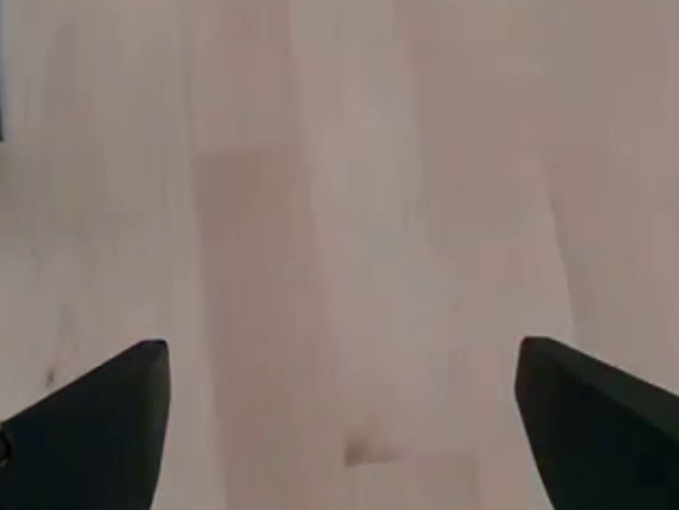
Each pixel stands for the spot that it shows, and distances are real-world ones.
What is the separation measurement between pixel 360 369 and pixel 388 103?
10.7 centimetres

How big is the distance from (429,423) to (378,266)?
62 mm

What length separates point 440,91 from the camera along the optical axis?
28.7 cm

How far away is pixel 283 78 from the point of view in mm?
287

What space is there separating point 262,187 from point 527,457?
0.14 metres

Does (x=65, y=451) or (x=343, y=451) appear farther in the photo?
(x=343, y=451)

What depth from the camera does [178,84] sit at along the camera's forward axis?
285 mm

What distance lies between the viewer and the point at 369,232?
27.6cm

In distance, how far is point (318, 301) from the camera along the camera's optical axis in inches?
10.65

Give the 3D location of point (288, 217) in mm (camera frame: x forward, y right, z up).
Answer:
(276, -21, 15)

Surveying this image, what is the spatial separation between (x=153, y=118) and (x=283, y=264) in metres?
0.08

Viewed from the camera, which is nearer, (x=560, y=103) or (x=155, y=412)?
(x=155, y=412)

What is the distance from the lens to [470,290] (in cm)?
27.2

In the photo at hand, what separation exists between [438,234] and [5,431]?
220mm

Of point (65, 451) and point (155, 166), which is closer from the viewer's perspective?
point (65, 451)

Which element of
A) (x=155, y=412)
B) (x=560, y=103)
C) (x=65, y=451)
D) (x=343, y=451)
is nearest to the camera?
(x=65, y=451)

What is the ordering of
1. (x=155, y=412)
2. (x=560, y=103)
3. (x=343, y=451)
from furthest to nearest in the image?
1. (x=560, y=103)
2. (x=343, y=451)
3. (x=155, y=412)

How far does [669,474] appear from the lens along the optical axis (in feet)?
0.24

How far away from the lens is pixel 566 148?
0.28m

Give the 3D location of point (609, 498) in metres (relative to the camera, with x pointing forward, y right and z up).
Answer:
(0.084, 0.032, -0.029)

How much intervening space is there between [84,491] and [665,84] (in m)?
0.28

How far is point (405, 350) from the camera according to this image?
26.8 centimetres

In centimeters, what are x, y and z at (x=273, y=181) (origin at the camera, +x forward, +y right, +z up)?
(27.9, -2.7, 3.0)
